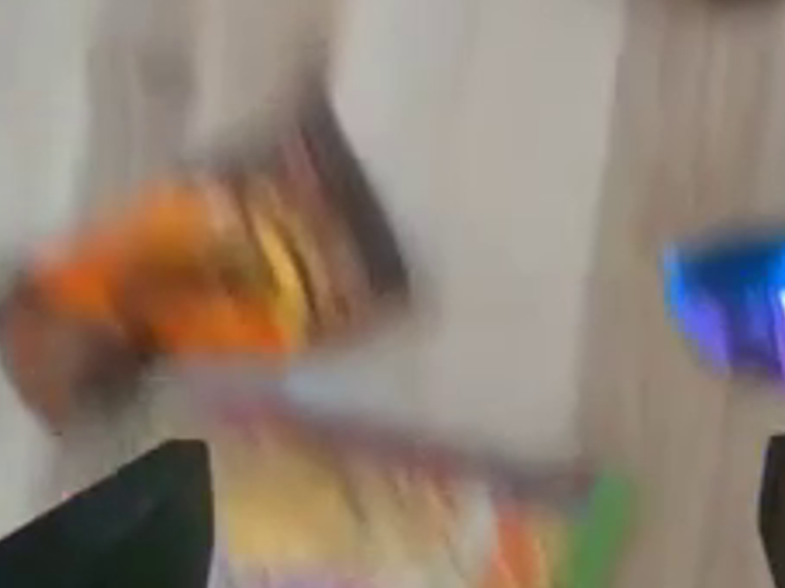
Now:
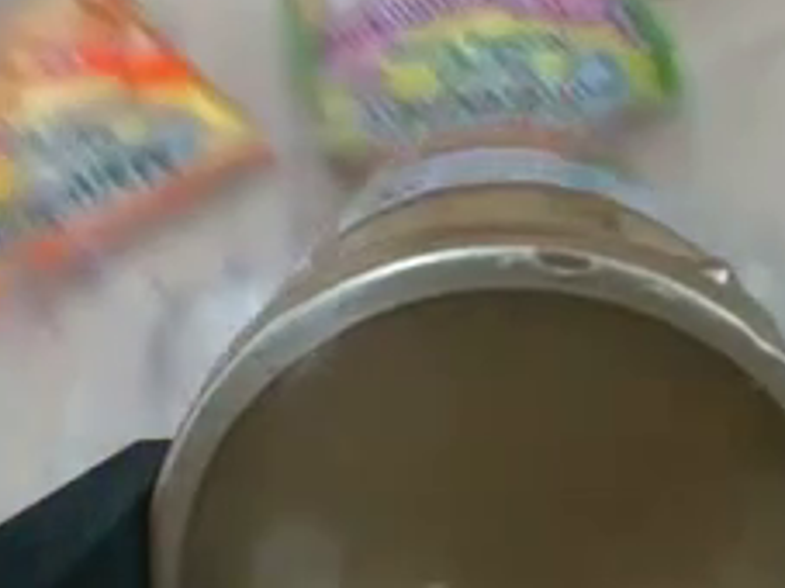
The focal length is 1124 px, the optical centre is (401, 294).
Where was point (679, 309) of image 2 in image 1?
moved
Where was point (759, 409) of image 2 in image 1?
moved
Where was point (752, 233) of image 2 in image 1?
out of view
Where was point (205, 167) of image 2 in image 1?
out of view
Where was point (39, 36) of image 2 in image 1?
out of view
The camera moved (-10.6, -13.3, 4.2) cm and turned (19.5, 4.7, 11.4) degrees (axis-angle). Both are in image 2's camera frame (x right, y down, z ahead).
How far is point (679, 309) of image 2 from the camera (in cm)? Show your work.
Match in image 1: it moved, so can't triangulate
Depth by eye ~ 8.2 cm
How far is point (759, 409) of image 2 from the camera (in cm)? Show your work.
Match in image 1: it moved, so can't triangulate
Depth by eye ~ 8.4 cm
